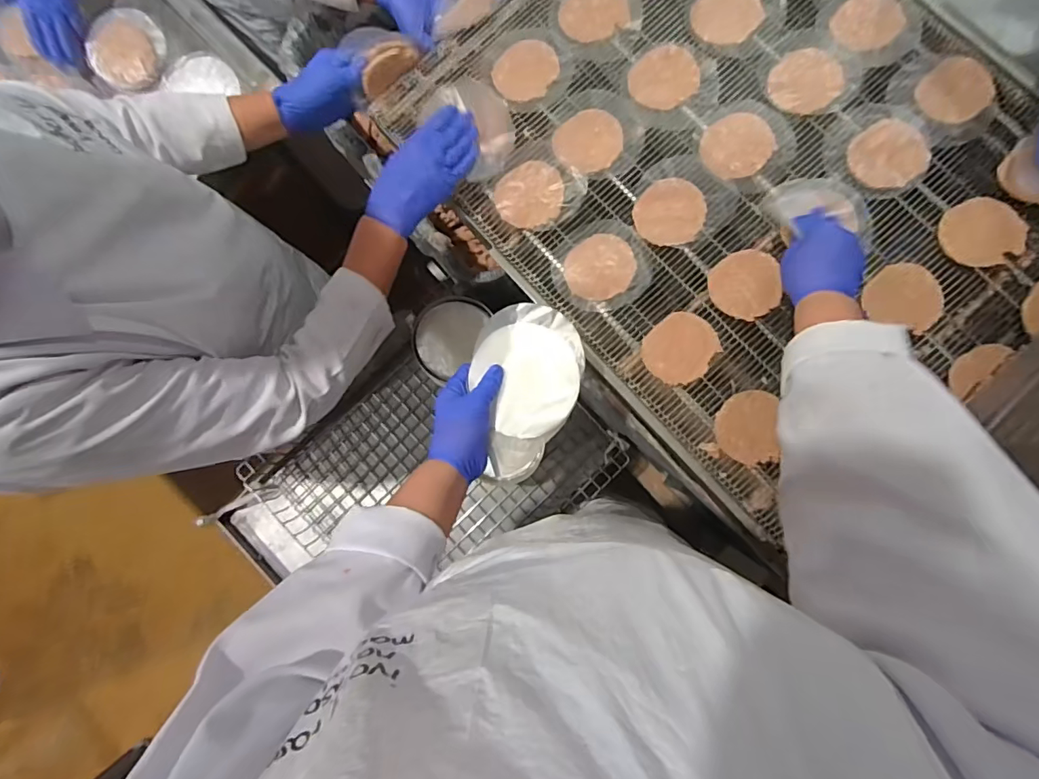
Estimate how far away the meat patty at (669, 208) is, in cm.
63.5
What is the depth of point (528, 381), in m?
0.537
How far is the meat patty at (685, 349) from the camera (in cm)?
62.0
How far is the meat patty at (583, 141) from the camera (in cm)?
65.7
